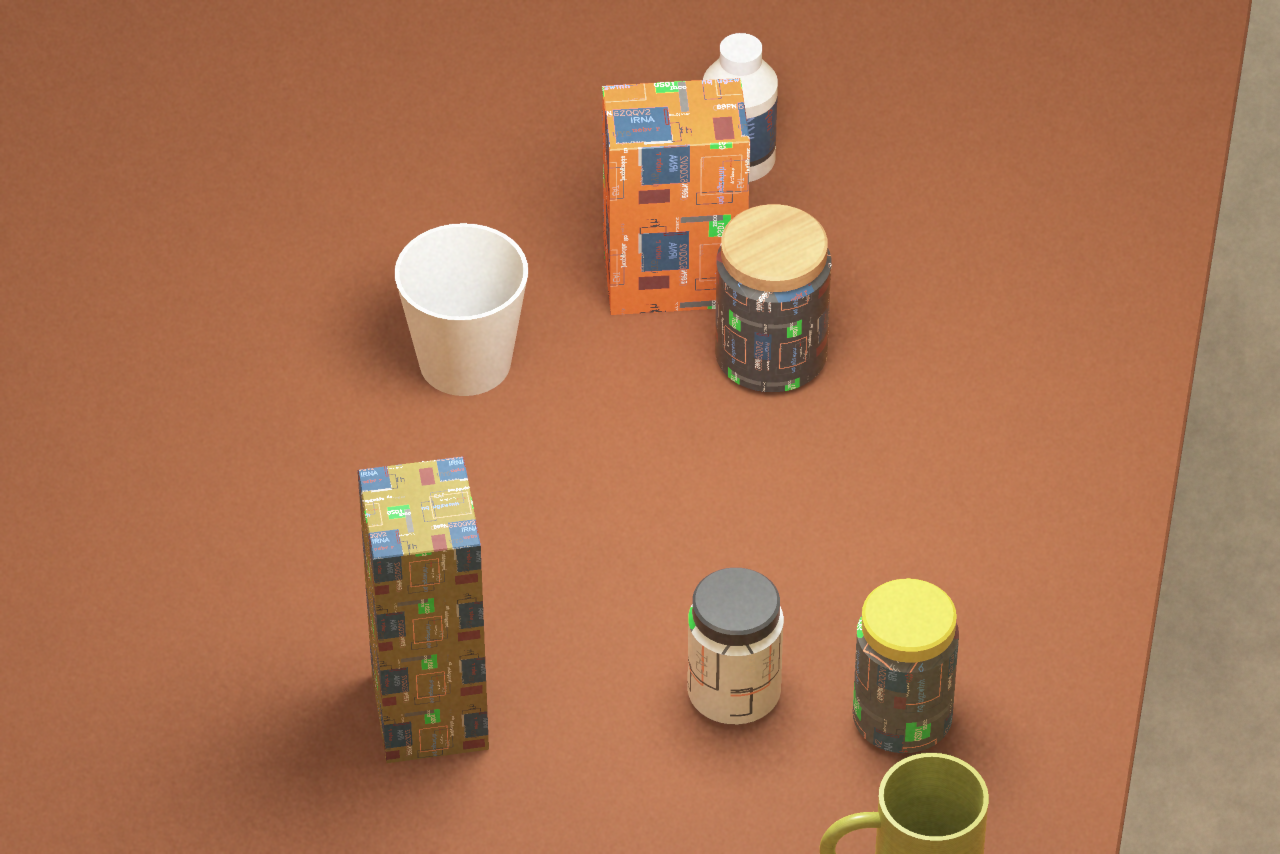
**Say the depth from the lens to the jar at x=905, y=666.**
around 2.93 m

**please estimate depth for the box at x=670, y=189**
around 3.17 m

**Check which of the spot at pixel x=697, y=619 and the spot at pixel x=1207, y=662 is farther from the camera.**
the spot at pixel x=1207, y=662

